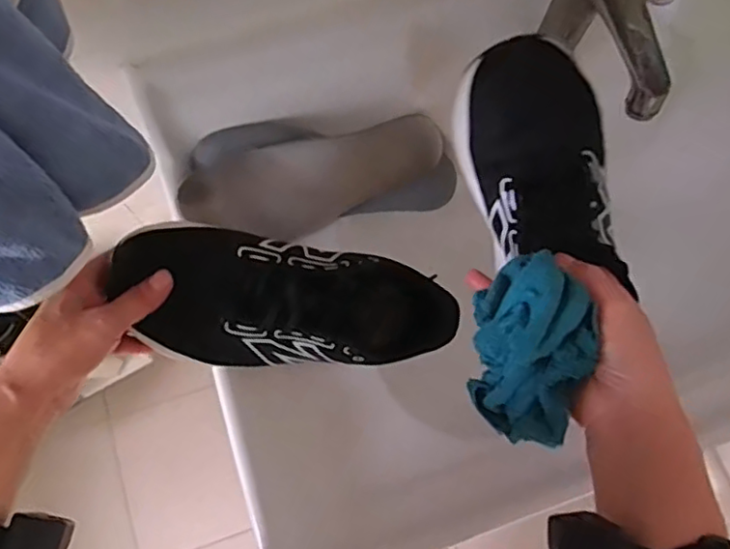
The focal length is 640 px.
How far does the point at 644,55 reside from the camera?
518 mm

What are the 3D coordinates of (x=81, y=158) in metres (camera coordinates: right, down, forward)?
(-0.133, -0.054, 0.299)

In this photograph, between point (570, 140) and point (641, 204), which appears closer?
point (570, 140)

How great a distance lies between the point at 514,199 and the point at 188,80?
0.34 m

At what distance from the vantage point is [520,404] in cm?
38.9

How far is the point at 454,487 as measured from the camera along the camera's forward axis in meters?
0.55

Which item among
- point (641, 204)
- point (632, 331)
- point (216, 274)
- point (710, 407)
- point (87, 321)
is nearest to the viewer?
point (632, 331)

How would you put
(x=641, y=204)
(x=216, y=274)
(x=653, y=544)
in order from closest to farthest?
(x=653, y=544), (x=216, y=274), (x=641, y=204)

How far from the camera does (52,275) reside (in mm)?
303

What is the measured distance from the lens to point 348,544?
52.5 cm

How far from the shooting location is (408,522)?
1.761 ft

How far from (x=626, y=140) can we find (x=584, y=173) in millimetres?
424

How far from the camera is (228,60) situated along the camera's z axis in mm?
604

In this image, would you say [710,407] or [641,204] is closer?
[710,407]

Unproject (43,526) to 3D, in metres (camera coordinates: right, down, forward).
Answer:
(-0.187, 0.147, 0.373)

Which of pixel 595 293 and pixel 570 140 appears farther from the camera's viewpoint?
pixel 570 140

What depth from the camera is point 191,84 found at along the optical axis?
60.2cm

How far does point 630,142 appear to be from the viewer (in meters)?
0.80

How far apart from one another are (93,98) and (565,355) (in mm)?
287

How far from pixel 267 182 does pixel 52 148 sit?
32.7 centimetres

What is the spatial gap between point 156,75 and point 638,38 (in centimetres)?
42.2

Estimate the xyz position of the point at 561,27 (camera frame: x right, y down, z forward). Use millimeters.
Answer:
(187, -235, 609)

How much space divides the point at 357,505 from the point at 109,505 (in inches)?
39.46
